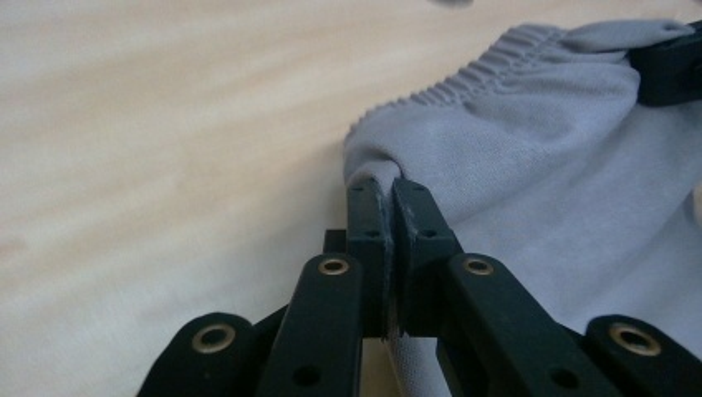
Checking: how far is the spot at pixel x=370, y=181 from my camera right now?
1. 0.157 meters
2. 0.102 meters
2
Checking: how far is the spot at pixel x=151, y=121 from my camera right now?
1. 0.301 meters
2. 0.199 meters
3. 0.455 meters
2
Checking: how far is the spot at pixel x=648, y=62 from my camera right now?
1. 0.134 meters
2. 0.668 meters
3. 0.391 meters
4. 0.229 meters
1
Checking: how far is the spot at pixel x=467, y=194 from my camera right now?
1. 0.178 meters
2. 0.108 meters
2
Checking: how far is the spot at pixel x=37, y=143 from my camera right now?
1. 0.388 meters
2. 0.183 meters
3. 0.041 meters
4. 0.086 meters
2
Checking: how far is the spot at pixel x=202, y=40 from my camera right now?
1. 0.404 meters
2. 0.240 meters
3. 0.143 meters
2
